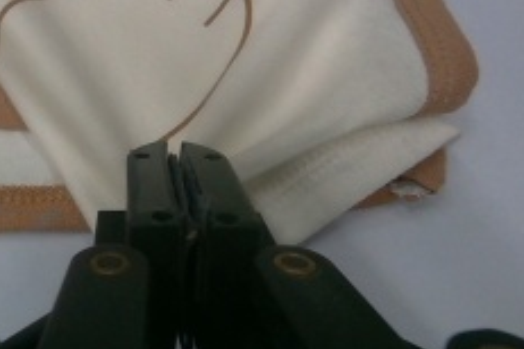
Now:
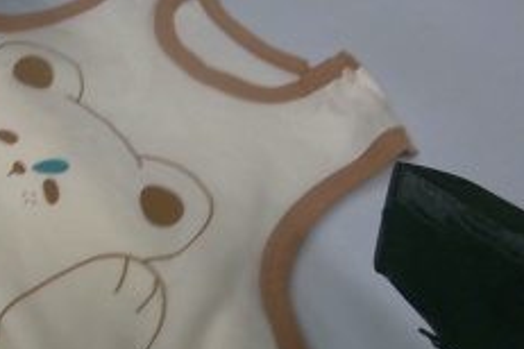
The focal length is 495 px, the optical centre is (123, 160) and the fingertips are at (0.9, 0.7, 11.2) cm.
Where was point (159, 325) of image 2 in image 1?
[242, 38]
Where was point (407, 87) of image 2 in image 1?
out of view
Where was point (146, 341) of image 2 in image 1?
[222, 62]
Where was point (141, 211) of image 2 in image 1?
out of view
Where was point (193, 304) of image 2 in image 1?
[292, 7]
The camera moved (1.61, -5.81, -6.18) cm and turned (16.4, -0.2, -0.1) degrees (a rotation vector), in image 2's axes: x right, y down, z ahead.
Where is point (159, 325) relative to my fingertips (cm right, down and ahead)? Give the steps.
Same point in image 1: (242, 38)
Lens distortion: small
Without the rotation = (242, 38) rotated by (-16.4, 0.2, 0.1) degrees = (241, 182)
Shift in y = 182 - 325 = -143 px
Pixels from centre = 182 - 160 = 22 px
Depth = (focal length * move down - pixels from centre * move ahead) / shift = (495 * (-5.81) - 22 * (-6.18)) / (-143) = (-2875.95 - (-135.96)) / (-143) = -2739.99 / (-143) = 19.2 cm
Right of the camera = (x - centre x) * depth / focal length = (159 - 123) * 19.2 / 495 = 1.4 cm
Down from the camera = (y - centre y) * depth / focal length = (325 - 160) * 19.2 / 495 = 6.4 cm
Offset = (right, down, depth) - fingertips = (1.4, 6.4, 19.2) - (0.9, 0.7, 11.2) = (0.5, 5.7, 8.0) cm
Between the fingers? no
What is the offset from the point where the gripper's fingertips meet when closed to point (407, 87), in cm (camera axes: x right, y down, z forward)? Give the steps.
Same point in image 1: out of view, so can't triangulate
Depth by eye: about 25.8 cm
Right of the camera = (x - centre x) * depth / focal length = (407 - 123) * 25.8 / 495 = 14.8 cm
Down from the camera = (y - centre y) * depth / focal length = (87 - 160) * 25.8 / 495 = -3.8 cm
Offset = (right, down, depth) - fingertips = (14.8, -3.8, 25.8) - (0.9, 0.7, 11.2) = (13.9, -4.5, 14.6) cm
Between the fingers? no
